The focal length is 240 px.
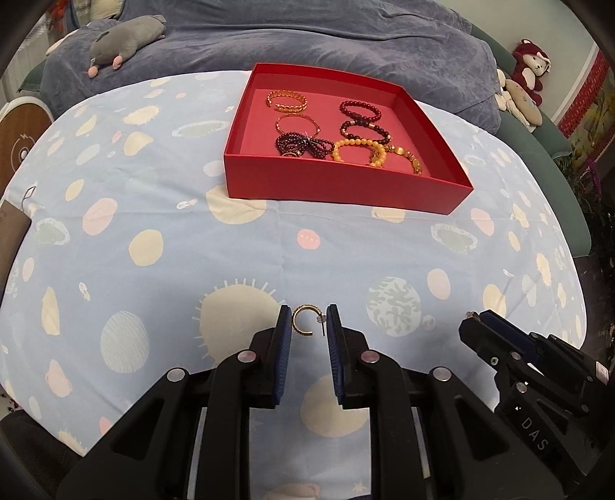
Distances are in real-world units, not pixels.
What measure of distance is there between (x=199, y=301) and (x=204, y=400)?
0.10m

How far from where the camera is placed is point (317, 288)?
0.18 meters

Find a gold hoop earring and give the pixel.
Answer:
[304, 326]

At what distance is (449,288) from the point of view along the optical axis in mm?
196

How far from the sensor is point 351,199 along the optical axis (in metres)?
0.21

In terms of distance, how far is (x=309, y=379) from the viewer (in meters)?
0.14

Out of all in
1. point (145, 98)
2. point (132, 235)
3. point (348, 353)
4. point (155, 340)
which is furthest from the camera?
point (145, 98)

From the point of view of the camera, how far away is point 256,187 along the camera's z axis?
0.19m

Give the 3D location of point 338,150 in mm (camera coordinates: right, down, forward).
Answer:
(33, -111, 249)

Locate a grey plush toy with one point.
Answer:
[123, 42]

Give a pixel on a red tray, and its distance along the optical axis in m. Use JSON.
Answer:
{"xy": [338, 192], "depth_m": 0.203}

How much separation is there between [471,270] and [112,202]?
1.256 feet

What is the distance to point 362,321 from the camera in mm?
169

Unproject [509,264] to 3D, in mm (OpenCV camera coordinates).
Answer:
(268, 19, 230)

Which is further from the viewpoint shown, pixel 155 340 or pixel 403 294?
pixel 403 294

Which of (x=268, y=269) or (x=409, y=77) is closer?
(x=268, y=269)

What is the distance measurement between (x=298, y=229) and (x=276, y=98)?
0.774ft

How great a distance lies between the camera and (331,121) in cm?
28.8

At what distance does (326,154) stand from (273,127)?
8.0 cm

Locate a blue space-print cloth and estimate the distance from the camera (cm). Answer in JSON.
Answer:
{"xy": [154, 246], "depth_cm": 16.6}

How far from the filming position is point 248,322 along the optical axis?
0.511 feet
